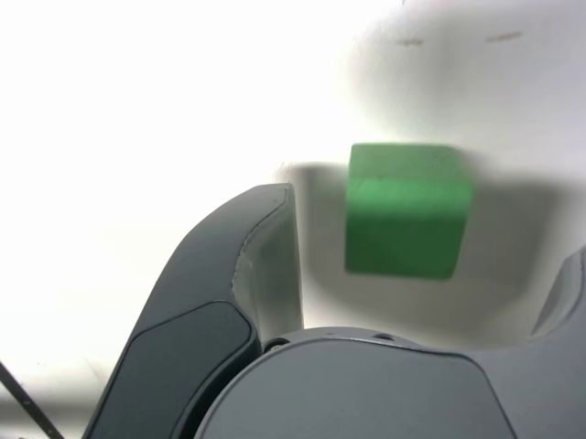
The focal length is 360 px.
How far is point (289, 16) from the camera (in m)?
0.133
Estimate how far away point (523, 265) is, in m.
0.166
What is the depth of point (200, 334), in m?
0.068
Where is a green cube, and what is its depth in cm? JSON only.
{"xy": [409, 191], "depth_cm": 11.7}
